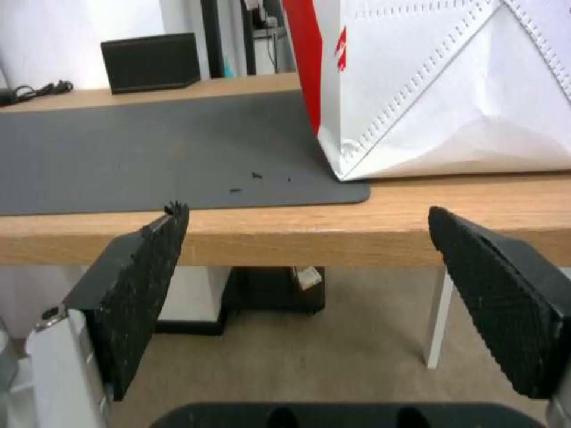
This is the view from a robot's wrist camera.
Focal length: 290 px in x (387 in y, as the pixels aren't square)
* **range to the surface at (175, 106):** 563 mm
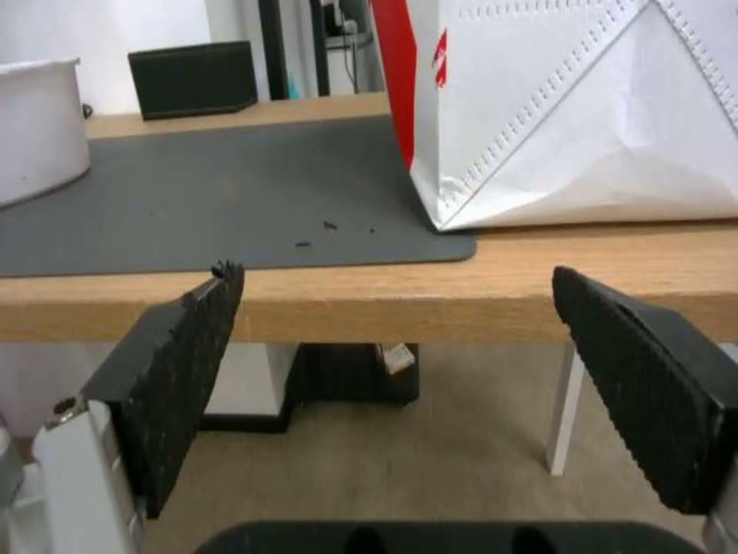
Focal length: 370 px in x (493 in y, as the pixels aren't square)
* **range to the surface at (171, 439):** 85 mm
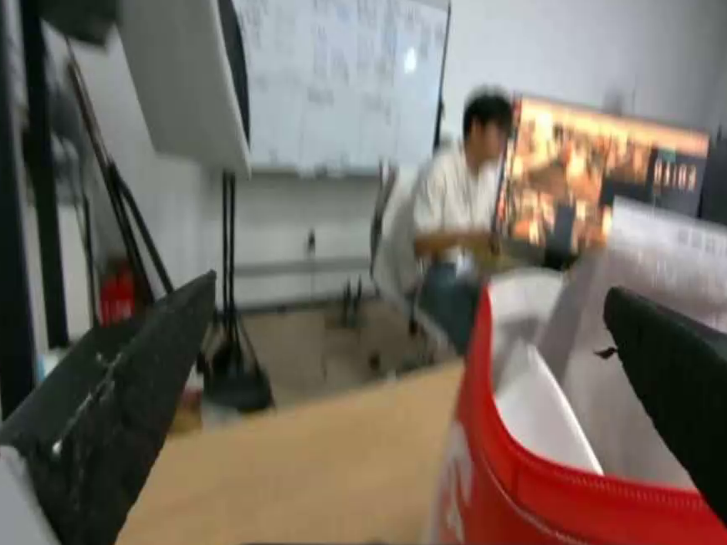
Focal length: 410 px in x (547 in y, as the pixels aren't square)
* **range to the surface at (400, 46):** 2885 mm
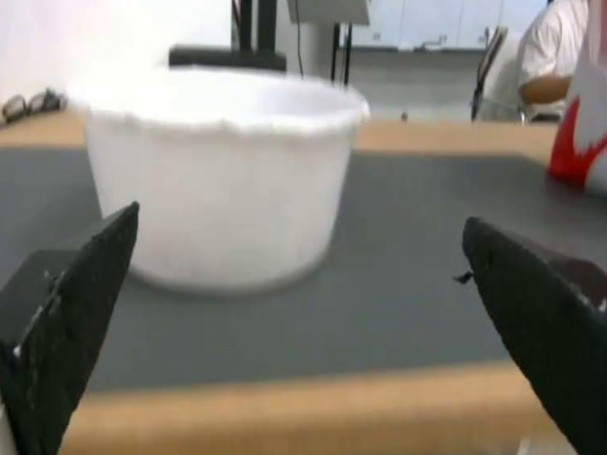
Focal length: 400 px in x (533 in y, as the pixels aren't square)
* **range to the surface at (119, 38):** 726 mm
